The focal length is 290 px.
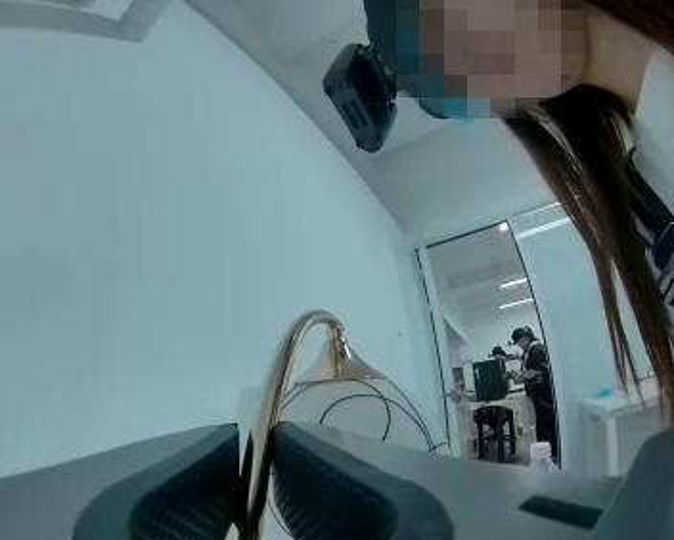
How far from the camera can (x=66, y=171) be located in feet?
1.125

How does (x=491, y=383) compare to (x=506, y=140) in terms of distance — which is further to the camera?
(x=491, y=383)

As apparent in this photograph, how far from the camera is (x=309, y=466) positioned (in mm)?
82

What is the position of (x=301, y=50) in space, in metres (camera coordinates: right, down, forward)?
(-0.163, -1.480, 1.686)

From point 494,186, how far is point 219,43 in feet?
7.409

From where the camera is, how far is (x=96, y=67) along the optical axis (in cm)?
42.9

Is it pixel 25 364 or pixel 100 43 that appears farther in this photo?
pixel 100 43

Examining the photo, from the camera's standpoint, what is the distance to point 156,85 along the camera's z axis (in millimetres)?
584

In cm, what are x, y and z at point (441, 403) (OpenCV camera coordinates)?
(84.5, 101.6, 217.2)

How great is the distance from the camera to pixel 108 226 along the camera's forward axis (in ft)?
1.308

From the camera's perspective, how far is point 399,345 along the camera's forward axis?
1.640 m

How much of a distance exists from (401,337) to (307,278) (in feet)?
3.138

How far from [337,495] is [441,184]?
2.774m

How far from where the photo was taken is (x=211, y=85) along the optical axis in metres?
0.806

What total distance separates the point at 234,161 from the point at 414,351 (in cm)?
163.2

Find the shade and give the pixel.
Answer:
(347, 408)

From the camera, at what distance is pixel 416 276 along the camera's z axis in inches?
99.59

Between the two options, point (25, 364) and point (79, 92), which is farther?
point (79, 92)
